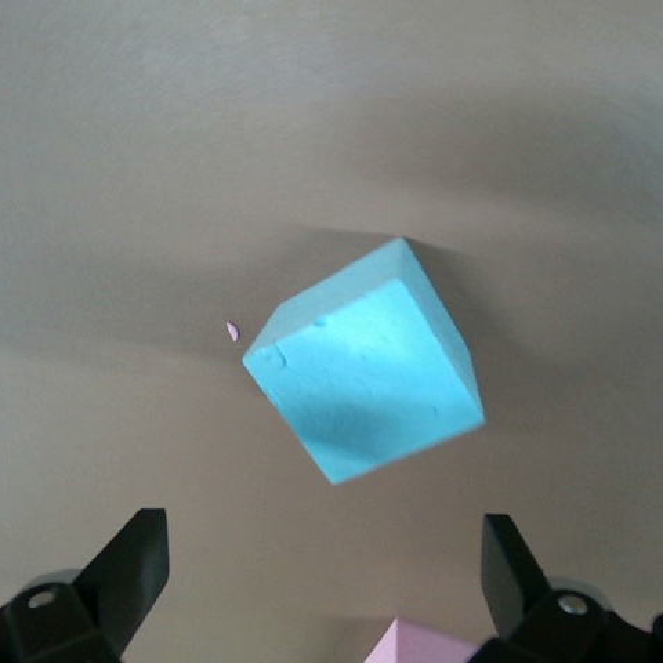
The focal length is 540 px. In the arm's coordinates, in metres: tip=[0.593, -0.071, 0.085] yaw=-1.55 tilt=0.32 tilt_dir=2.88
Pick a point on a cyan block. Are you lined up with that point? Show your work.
Cyan block: at (362, 362)
Spot straight below the gripper: (337, 477)
Gap right in the image ≈ 0.010 m
Gap up in the image ≈ 0.046 m
Image right, in the arm's axes = (cos(yaw), sin(yaw)) = (cos(-1.55), sin(-1.55)) = (0.021, -1.000)
Image up, in the arm's axes = (-sin(yaw), cos(yaw)) = (1.000, 0.021)
Move = gap right · image right + gap up · image up = 0.010 · (0.021, -1.000) + 0.046 · (1.000, 0.021) = (0.046, -0.009) m
Goal = tip + move = (0.593, -0.071) + (0.046, -0.009) = (0.639, -0.080) m
Length of the move = √(0.046² + (-0.009)²) = 0.047 m
Lined up (within 0.02 m)? 0.047 ≥ 0.02, so no
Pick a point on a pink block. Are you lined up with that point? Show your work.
Pink block: at (408, 642)
Spot straight below the gripper: (337, 477)
Gap right in the image ≈ 0.028 m
Gap up in the image ≈ -0.153 m
Image right, in the arm's axes = (cos(yaw), sin(yaw)) = (cos(-1.55), sin(-1.55)) = (0.021, -1.000)
Image up, in the arm's axes = (-sin(yaw), cos(yaw)) = (1.000, 0.021)
Move = gap right · image right + gap up · image up = 0.028 · (0.021, -1.000) + (-0.153) · (1.000, 0.021) = (-0.152, -0.031) m
Goal = tip + move = (0.593, -0.071) + (-0.152, -0.031) = (0.441, -0.102) m
Length of the move = √((-0.152)² + (-0.031)²) = 0.155 m
Lined up (within 0.02 m)? 0.155 ≥ 0.02, so no
